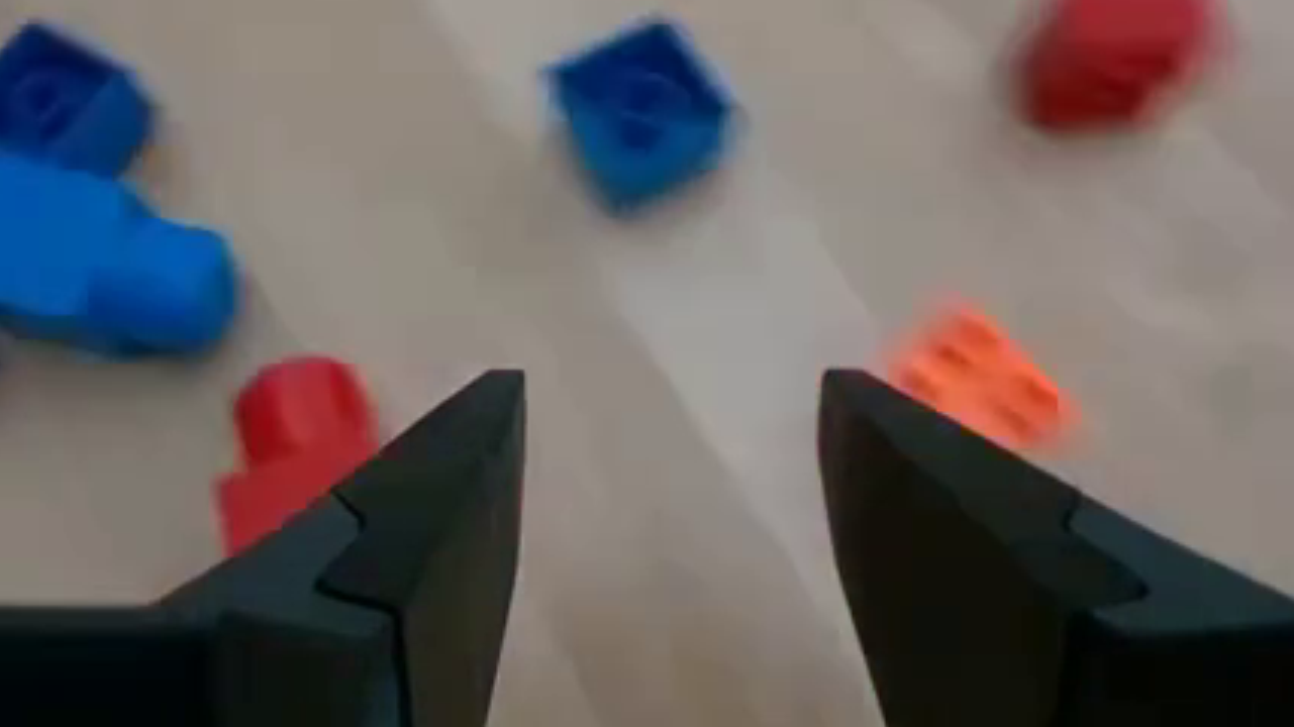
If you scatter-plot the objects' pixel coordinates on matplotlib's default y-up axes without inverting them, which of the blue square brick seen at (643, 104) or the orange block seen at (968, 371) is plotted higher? the orange block
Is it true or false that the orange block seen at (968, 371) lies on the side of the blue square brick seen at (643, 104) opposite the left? true
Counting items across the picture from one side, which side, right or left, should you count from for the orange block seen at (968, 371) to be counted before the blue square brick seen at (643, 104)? right
